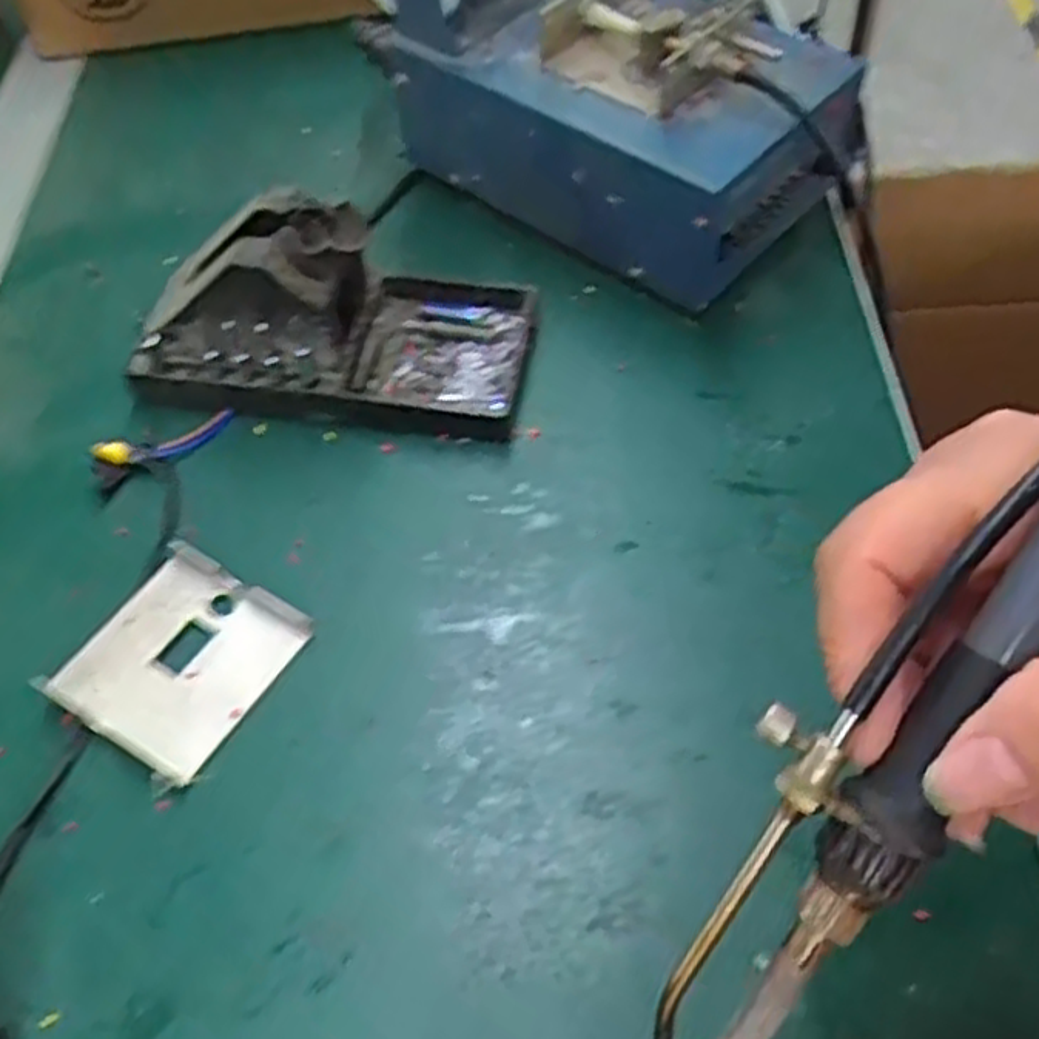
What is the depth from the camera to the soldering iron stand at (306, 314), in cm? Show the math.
Edges: (157, 299), (535, 343)
True size parallel to the image plane: about 15.6 cm
Size in pixels = sqrt((535 - 157)^2 + (343 - 299)^2) = 381 px
Focal length: about 1000 px
Distance from the camera = focal length * true size / size in pixels = 1000 * 15.6 / 381 = 40.9 cm
